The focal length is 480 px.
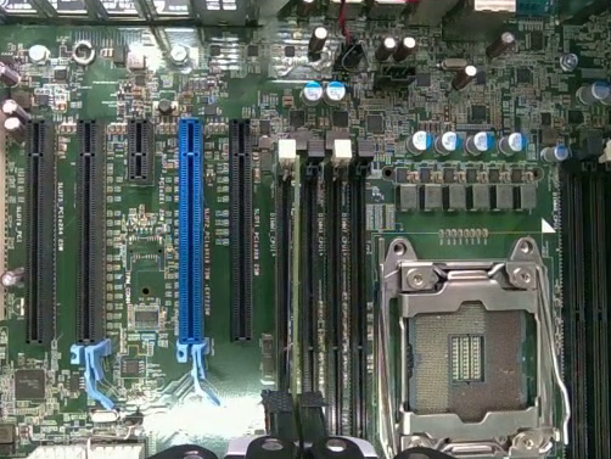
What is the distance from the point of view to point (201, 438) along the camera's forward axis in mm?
196

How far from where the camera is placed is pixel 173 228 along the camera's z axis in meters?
0.20

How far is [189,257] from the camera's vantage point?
193mm

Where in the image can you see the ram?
(296,284)

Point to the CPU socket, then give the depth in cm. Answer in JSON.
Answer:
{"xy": [466, 351], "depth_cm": 20.8}

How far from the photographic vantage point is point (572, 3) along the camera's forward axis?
0.22 meters

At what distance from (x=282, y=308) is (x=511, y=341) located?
99 mm

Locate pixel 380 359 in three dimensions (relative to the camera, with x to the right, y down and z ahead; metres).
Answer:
(0.031, 0.055, 0.204)

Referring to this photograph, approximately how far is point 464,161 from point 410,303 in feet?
0.22

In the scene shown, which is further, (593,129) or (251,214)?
(593,129)

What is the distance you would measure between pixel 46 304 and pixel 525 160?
0.696ft

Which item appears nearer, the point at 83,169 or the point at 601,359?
the point at 83,169

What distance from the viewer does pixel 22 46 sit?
7.53 inches

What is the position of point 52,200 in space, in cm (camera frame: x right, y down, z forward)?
(-10.4, -1.2, 19.0)

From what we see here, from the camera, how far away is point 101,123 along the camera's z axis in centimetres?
19.4

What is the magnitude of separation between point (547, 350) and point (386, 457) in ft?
0.27

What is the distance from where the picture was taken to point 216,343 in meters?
0.20

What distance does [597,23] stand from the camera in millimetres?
223
